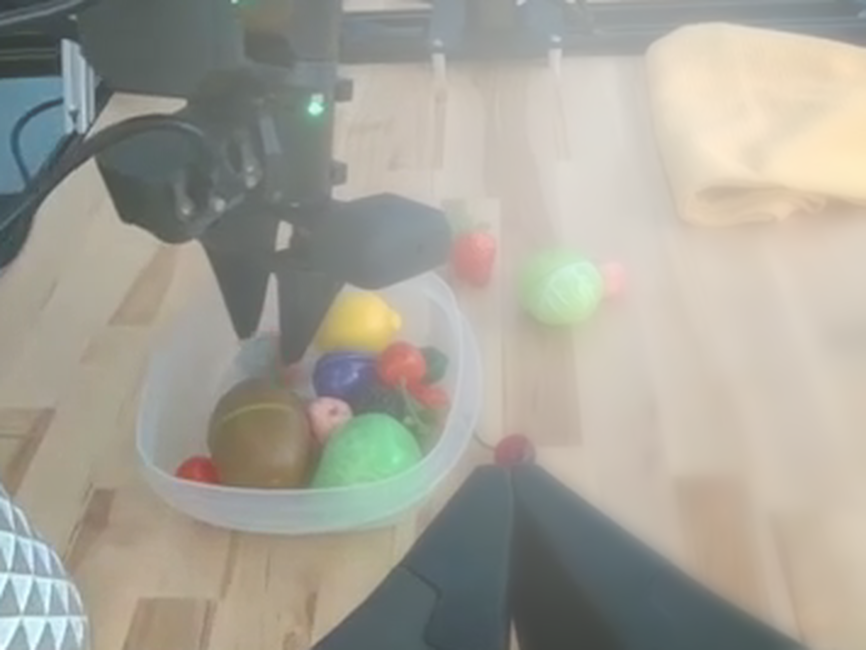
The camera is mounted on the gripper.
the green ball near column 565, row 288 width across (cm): 5.0
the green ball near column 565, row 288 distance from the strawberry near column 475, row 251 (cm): 7.2
